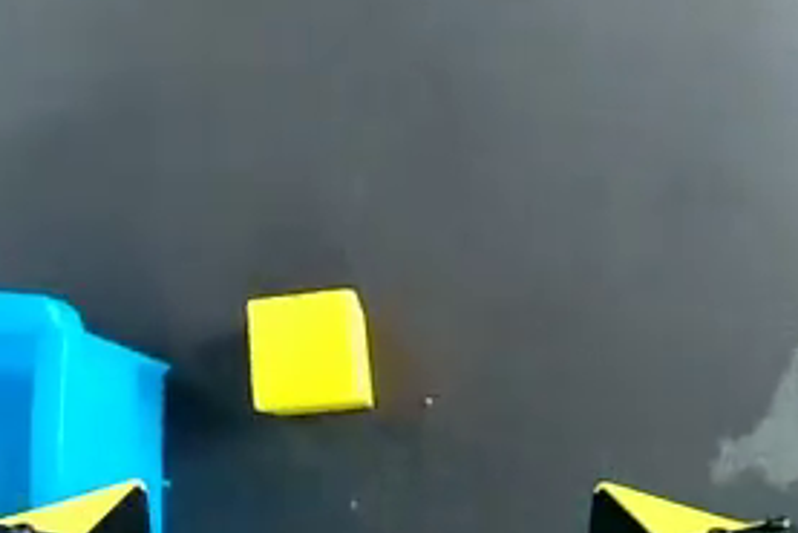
estimated width of the yellow cube at pixel 312,361:
1.2 in
